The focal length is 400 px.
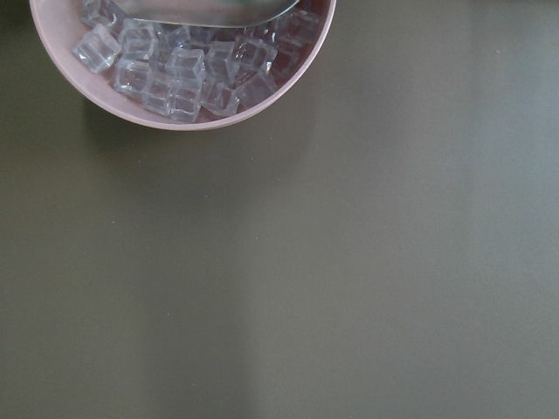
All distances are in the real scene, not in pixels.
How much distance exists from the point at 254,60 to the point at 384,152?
138 millimetres

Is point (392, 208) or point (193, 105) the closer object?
point (193, 105)

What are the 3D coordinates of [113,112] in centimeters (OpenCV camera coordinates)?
(-10.6, -6.1, 25.7)

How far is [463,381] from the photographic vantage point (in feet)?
1.163

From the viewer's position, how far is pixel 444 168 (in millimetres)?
355

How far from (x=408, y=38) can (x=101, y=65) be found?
0.254 metres

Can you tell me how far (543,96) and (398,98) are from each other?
127 millimetres

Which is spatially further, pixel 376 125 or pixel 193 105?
pixel 376 125

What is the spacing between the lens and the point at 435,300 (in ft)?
1.164

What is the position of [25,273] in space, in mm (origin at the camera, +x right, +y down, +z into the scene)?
(-227, 58, 359)

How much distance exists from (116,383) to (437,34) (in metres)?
0.419

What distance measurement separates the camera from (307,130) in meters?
0.356

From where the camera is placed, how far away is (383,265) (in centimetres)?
35.5

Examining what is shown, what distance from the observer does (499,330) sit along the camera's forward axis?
0.354 m

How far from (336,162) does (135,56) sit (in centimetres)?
18.3

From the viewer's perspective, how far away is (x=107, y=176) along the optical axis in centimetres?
35.9

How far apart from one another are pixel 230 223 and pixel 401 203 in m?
0.152

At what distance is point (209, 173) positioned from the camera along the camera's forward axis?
358 millimetres

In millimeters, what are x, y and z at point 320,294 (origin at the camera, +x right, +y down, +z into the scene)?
(35, 76, 356)

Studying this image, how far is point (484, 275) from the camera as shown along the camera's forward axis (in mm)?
354
